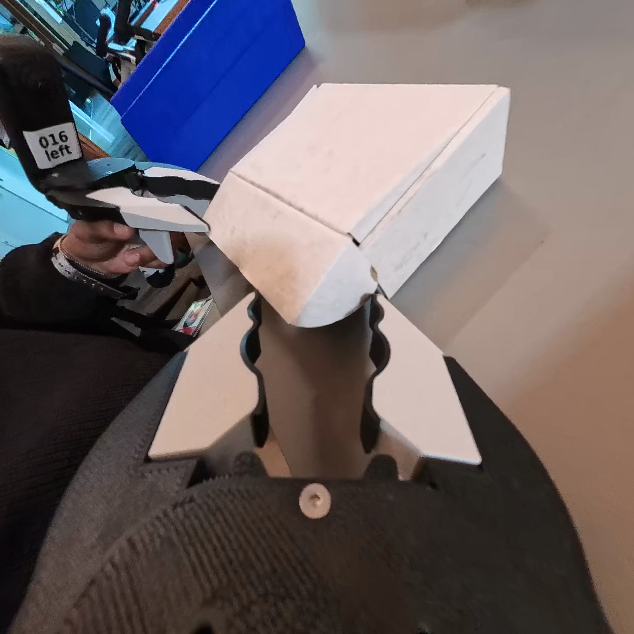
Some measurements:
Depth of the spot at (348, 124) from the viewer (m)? roughly 0.162 metres
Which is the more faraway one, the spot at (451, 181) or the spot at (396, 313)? the spot at (451, 181)
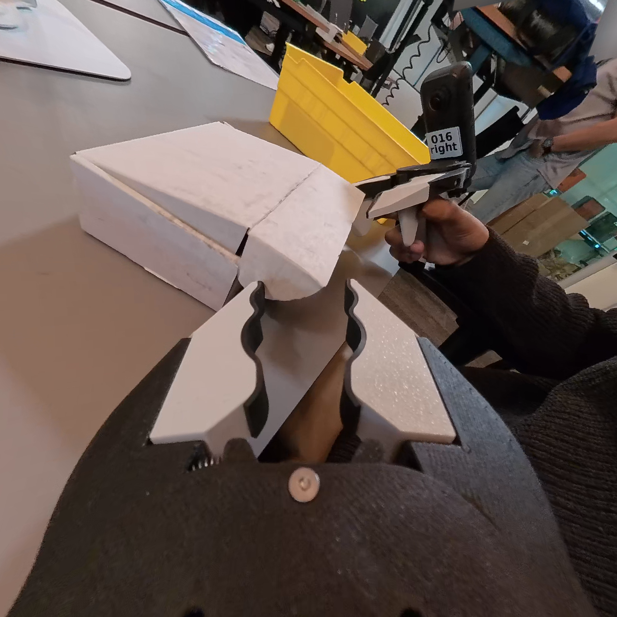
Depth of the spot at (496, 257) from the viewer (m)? roughly 0.329 metres
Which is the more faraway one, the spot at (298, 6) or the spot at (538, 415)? the spot at (298, 6)
